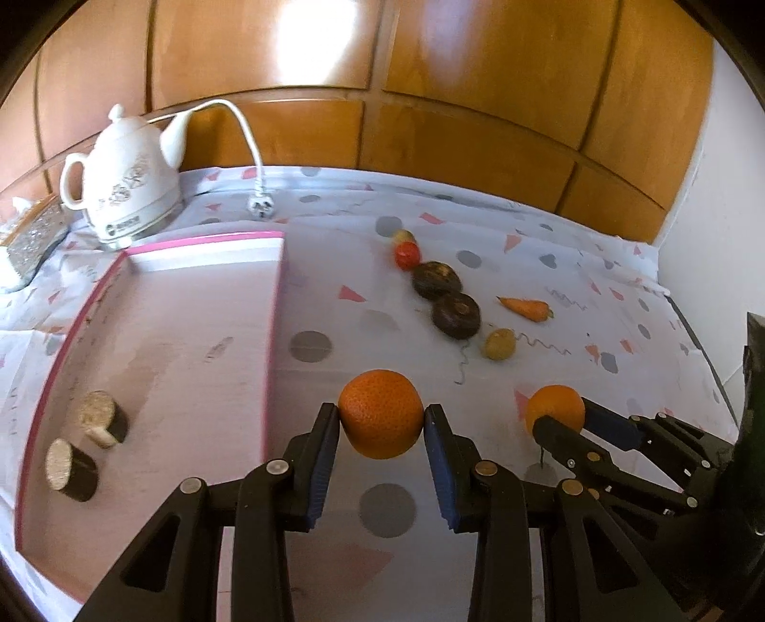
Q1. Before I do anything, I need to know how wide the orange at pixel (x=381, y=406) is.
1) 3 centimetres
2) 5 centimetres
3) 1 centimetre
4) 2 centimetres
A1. 1

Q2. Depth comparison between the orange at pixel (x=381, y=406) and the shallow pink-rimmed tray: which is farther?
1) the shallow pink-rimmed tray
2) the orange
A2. 1

